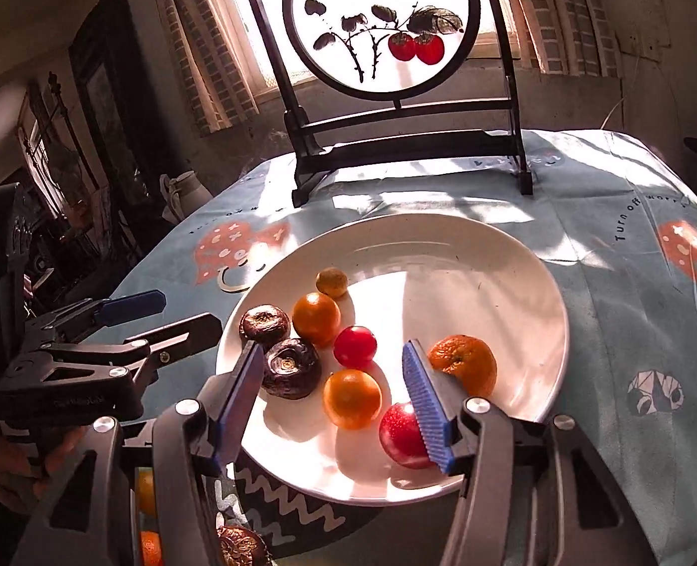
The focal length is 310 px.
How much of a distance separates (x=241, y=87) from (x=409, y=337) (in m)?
1.18

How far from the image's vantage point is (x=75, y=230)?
2007 mm

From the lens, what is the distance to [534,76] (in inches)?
26.65

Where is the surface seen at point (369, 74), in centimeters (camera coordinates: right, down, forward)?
(3.4, -30.5, 37.8)

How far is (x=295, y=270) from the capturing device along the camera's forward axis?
29.8 cm

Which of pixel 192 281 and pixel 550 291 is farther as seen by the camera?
pixel 192 281

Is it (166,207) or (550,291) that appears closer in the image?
(550,291)

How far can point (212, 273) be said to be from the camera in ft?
1.23

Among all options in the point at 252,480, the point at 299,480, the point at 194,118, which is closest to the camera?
the point at 299,480

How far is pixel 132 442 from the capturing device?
6.0 centimetres

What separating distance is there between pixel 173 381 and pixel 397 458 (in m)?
0.22

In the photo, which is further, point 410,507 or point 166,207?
point 166,207

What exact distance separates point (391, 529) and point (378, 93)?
492 mm

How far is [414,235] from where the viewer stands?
294 millimetres

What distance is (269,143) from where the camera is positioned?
107.1cm

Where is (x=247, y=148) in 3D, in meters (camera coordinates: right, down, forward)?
(-0.447, -0.598, 1.226)

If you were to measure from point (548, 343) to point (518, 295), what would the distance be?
58 mm

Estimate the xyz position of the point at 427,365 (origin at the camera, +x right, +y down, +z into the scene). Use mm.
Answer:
(27, 29, 102)

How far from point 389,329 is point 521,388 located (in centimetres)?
11.0

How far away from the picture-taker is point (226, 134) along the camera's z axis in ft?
3.98

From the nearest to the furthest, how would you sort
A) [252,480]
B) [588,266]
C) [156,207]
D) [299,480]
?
1. [299,480]
2. [252,480]
3. [588,266]
4. [156,207]

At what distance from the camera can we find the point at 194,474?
53 millimetres

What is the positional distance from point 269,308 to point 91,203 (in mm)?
2124
